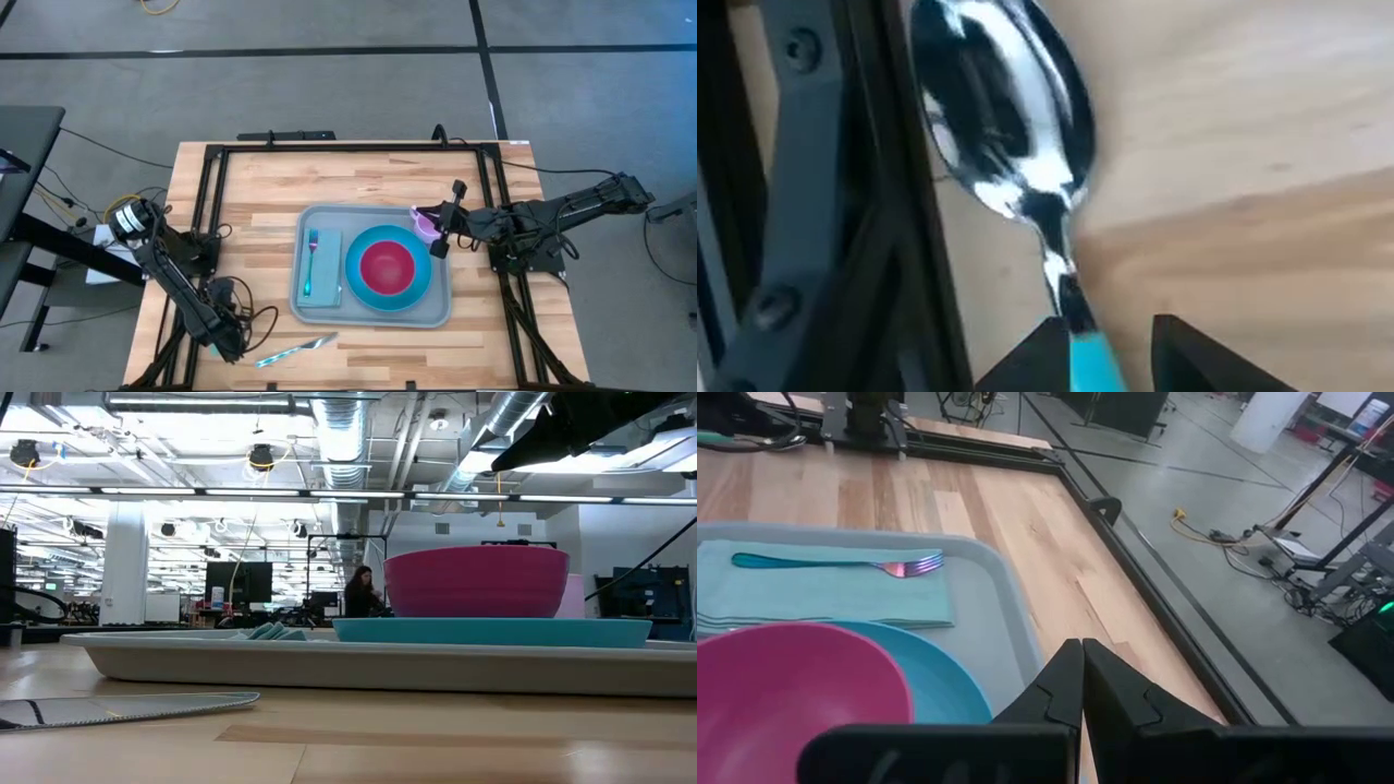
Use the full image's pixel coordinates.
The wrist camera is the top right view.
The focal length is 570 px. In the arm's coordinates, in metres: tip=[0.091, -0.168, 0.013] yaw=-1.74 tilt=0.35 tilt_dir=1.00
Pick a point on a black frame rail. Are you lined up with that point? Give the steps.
Black frame rail: at (831, 186)
Where the gripper would land: (1148, 292)
Error right in the picture ≈ -0.069 m
Error up in the picture ≈ 0.027 m
Picture right, in the arm's axes = (cos(yaw), sin(yaw)) = (cos(-1.74), sin(-1.74)) = (-0.168, -0.986)
Picture up, in the arm's axes = (-sin(yaw), cos(yaw)) = (0.986, -0.168)
Move = error right × picture right + error up × picture up = -0.069 × (-0.168, -0.986) + 0.027 × (0.986, -0.168) = (0.038, 0.063) m
Goal = tip + move = (0.091, -0.168) + (0.038, 0.063) = (0.129, -0.105) m
Length of the move = √(0.038² + 0.063²) = 0.074 m
Lined up (within 0.02 m)? 0.074 ≥ 0.02, so no
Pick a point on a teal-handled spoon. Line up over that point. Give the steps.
Teal-handled spoon: at (1007, 98)
Where the gripper would land: (1148, 292)
Error right in the picture ≈ -0.034 m
Error up in the picture ≈ 0.047 m
Picture right, in the arm's axes = (cos(yaw), sin(yaw)) = (cos(-1.74), sin(-1.74)) = (-0.168, -0.986)
Picture up, in the arm's axes = (-sin(yaw), cos(yaw)) = (0.986, -0.168)
Move = error right × picture right + error up × picture up = -0.034 × (-0.168, -0.986) + 0.047 × (0.986, -0.168) = (0.052, 0.026) m
Goal = tip + move = (0.091, -0.168) + (0.052, 0.026) = (0.143, -0.142) m
Length of the move = √(0.052² + 0.026²) = 0.058 m
Lined up already (within 0.02 m)? 0.058 ≥ 0.02, so no
